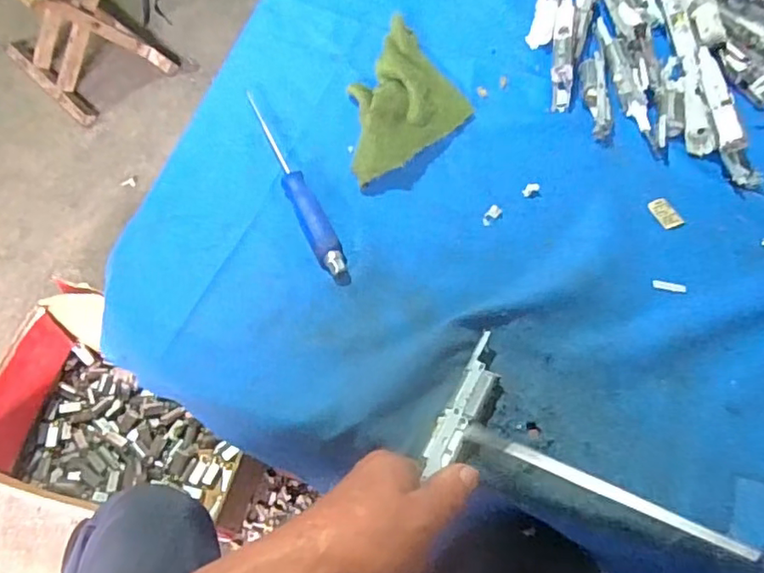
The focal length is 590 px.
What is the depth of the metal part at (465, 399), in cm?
36.3
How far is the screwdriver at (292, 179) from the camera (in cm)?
44.8
